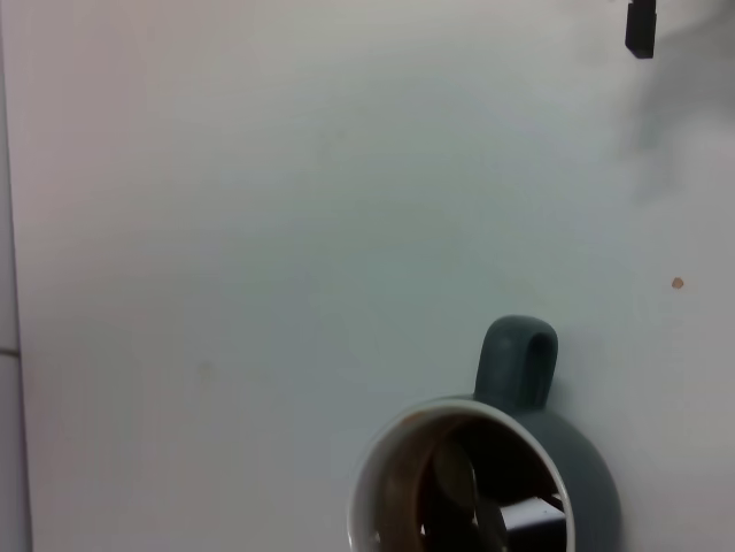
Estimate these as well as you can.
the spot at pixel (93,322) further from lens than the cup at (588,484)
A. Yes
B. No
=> A.
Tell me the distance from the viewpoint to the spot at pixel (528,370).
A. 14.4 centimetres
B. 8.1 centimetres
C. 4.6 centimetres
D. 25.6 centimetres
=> D.
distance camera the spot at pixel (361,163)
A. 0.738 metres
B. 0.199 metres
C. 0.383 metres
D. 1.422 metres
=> C.
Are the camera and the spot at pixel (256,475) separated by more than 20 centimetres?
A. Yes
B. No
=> A.
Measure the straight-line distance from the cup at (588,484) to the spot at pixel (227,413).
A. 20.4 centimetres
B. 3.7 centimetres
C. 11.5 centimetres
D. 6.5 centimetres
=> A.
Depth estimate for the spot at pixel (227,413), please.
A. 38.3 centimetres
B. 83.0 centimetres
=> A.
